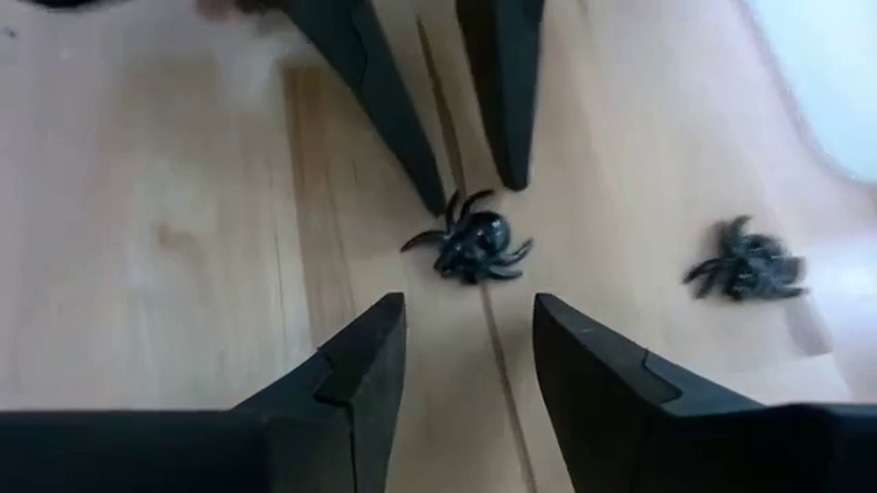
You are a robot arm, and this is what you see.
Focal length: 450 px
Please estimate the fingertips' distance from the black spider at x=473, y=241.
22 millimeters
